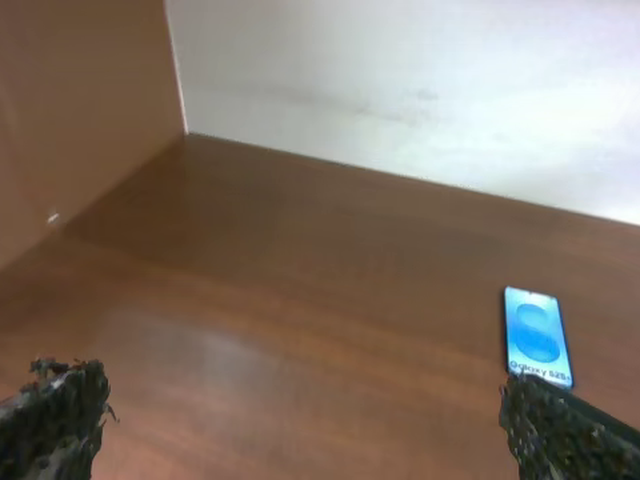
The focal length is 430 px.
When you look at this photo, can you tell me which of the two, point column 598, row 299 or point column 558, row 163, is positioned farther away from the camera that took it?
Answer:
point column 558, row 163
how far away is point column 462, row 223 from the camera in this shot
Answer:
77.7 cm
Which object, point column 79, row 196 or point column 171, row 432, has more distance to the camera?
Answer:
point column 79, row 196
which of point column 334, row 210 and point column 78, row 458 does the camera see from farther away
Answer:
point column 334, row 210
